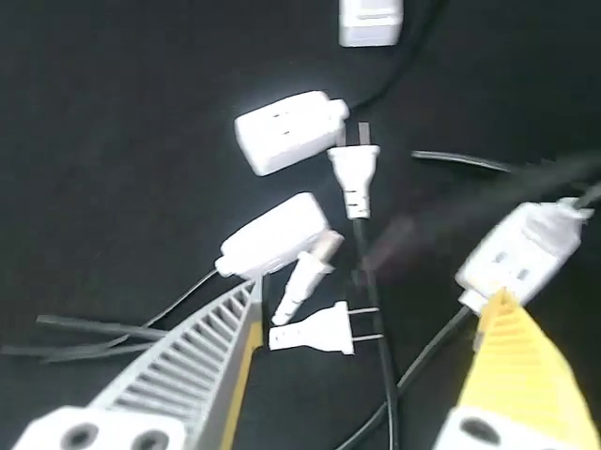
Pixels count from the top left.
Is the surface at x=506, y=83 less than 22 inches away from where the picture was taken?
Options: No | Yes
Yes
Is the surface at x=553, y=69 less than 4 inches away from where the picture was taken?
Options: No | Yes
No
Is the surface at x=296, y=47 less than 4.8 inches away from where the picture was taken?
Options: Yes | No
No
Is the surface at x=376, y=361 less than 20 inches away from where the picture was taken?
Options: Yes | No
Yes
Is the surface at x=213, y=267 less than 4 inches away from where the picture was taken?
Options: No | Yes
No
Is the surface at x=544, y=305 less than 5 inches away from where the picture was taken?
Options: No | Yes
No
